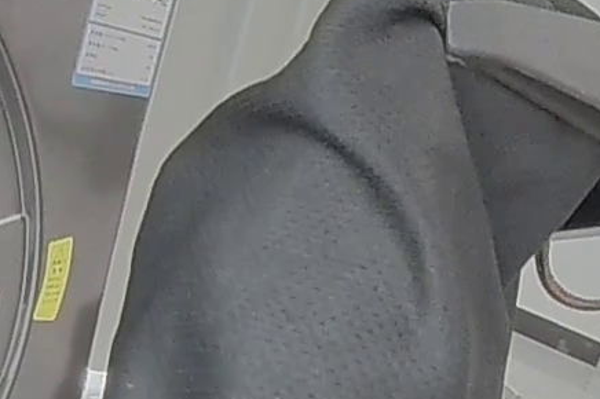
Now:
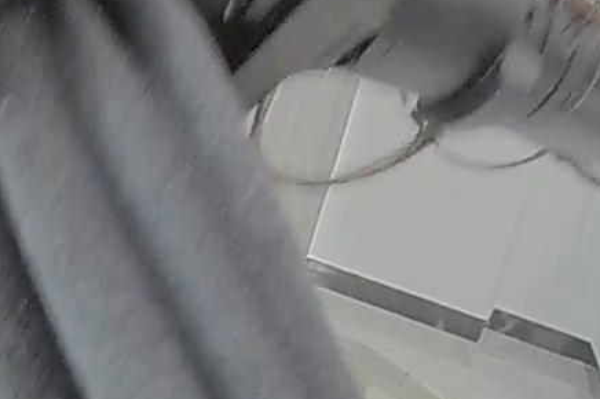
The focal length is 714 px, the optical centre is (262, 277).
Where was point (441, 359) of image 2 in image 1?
[557, 382]
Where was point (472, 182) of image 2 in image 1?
out of view
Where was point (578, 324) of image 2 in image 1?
out of view
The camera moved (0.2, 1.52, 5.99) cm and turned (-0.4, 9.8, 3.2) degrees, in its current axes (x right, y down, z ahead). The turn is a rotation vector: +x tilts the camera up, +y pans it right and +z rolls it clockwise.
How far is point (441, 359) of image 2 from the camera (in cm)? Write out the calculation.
Match in image 1: (557, 382)
Lens distortion: too large to triangulate
Depth by eye ≈ 225.2 cm
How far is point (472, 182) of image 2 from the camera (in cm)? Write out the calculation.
Match in image 1: out of view, so can't triangulate
Depth by eye ≈ 250.0 cm
